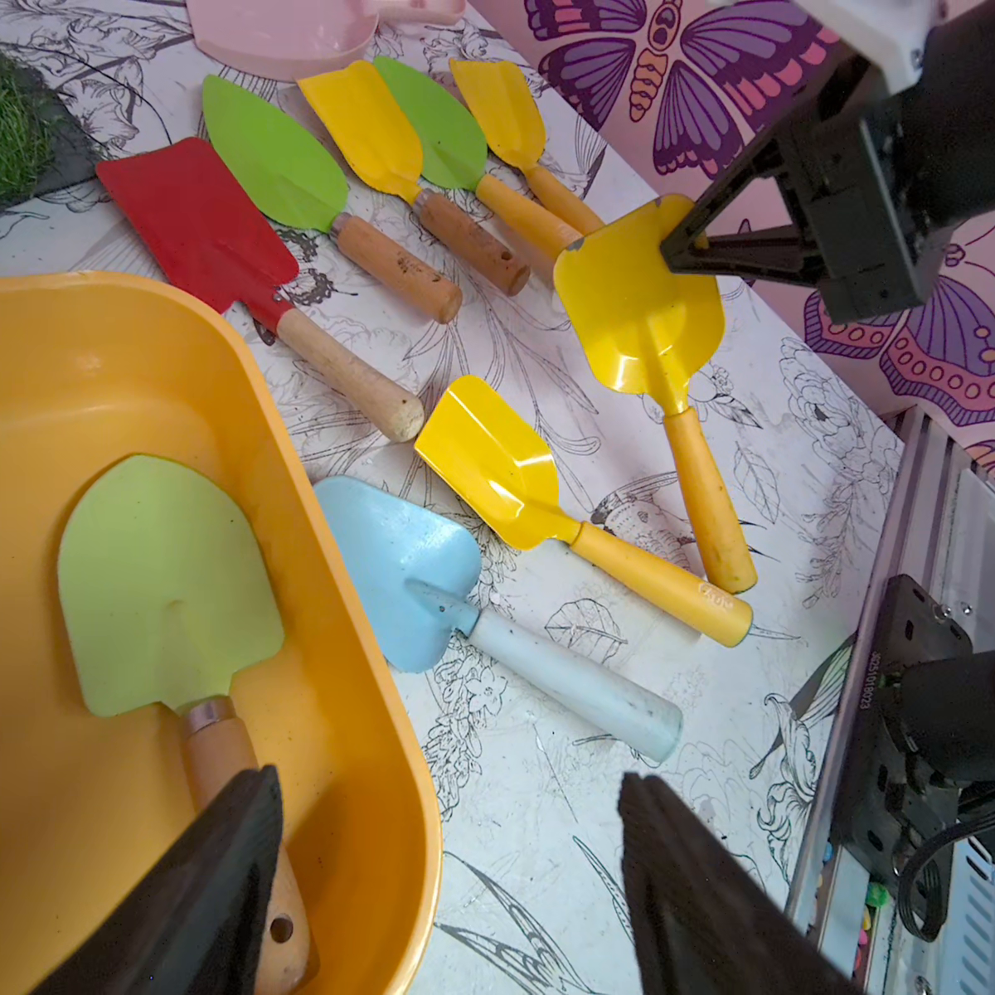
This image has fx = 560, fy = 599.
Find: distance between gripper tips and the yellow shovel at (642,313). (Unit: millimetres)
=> The yellow shovel at (642,313) is 239 millimetres away.
